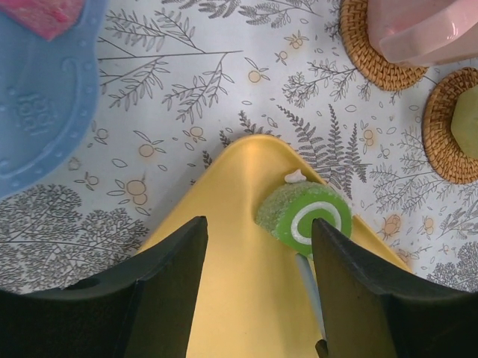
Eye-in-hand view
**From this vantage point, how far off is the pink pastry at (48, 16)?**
approx. 14.8 centimeters

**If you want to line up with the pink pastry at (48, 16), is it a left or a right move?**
left

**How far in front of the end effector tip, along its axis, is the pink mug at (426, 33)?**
approx. 6.9 centimeters

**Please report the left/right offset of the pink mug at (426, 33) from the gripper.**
7.9 centimeters to the right

